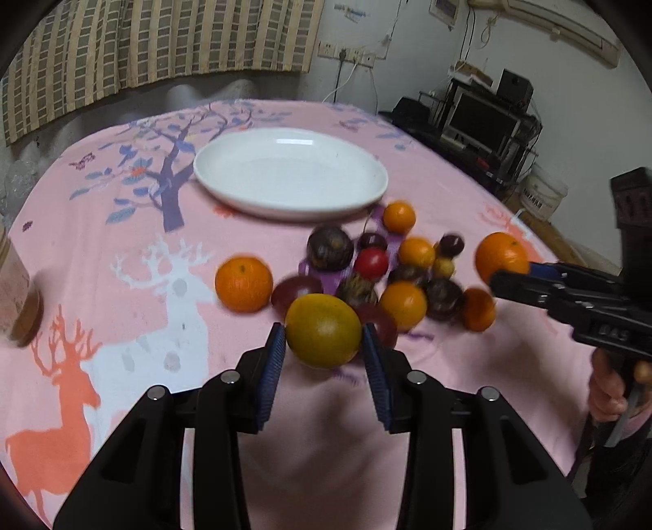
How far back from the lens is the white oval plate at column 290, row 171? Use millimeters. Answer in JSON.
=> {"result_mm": 334}
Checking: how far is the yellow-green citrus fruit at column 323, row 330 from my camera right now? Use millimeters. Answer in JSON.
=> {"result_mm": 111}
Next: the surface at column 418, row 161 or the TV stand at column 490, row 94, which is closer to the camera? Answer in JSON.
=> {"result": "surface at column 418, row 161"}
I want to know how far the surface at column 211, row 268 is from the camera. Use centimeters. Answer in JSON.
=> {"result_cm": 20.3}
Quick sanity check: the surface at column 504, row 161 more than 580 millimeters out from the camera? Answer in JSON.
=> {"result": true}
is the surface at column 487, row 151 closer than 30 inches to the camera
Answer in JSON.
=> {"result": false}
